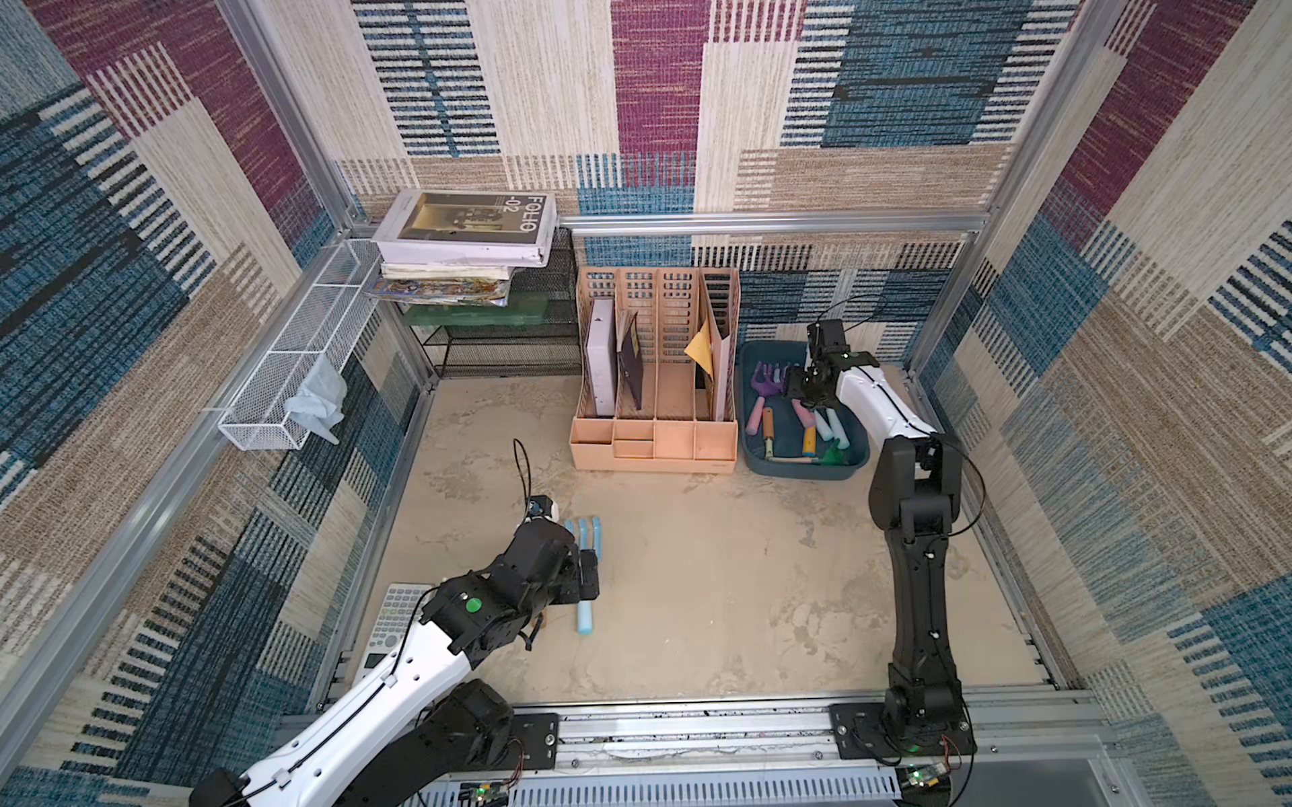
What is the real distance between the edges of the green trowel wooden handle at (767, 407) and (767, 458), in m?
0.118
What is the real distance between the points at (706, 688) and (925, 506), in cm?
43.5
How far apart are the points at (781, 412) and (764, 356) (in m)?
0.163
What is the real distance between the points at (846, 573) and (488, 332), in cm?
91.4
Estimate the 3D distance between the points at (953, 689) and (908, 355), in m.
0.820
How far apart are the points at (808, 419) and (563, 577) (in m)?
0.625
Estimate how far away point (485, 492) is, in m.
1.031
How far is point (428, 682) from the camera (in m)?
0.475
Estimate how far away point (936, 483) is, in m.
0.666
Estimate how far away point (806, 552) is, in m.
0.950
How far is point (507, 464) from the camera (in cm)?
107.0
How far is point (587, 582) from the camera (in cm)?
70.5
